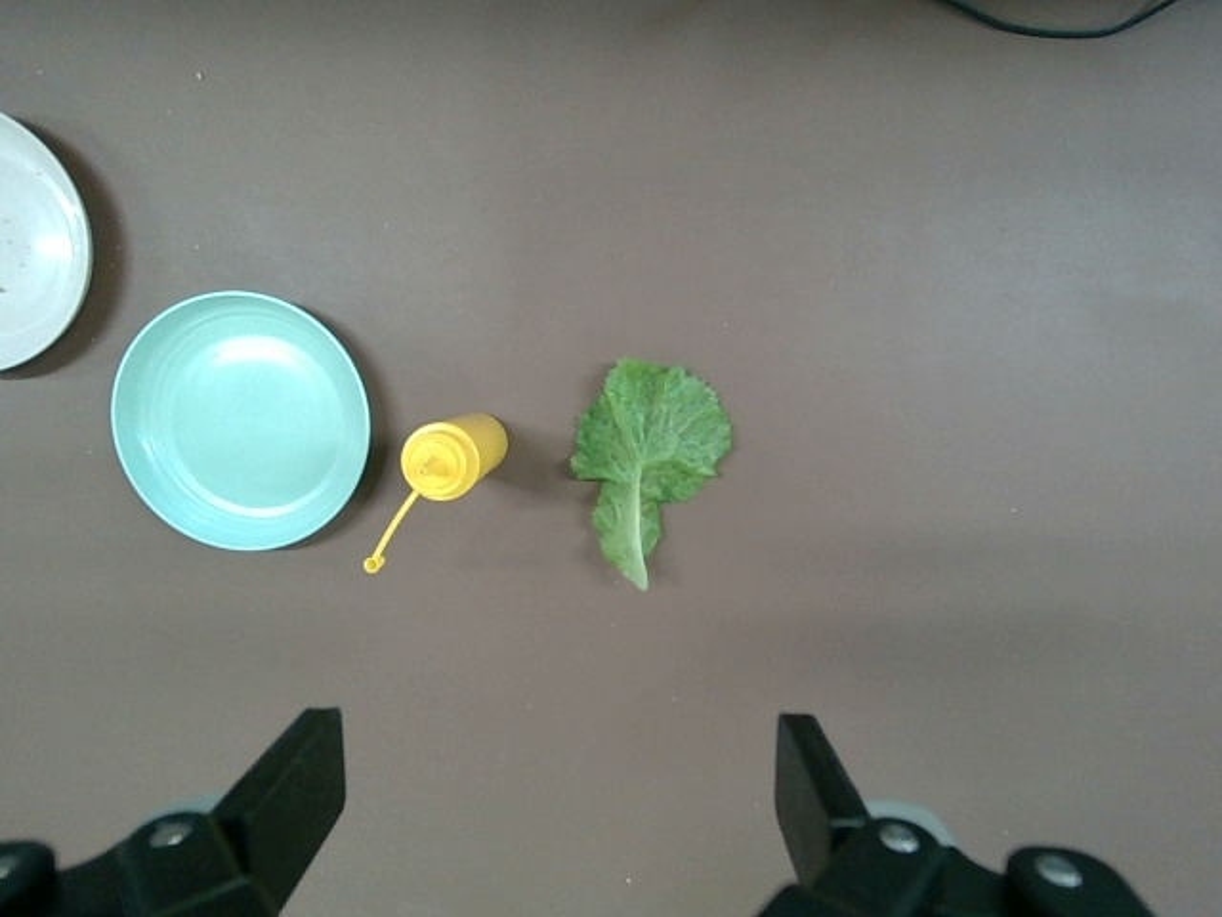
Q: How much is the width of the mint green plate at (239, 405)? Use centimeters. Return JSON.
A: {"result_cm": 19.8}
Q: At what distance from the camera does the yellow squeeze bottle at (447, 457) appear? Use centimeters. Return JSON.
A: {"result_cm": 43.7}
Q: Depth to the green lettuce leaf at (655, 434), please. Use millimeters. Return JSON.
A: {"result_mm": 568}
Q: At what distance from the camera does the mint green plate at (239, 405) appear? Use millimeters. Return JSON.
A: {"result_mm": 576}
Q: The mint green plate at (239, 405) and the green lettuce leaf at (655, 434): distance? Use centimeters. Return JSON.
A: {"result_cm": 32.7}
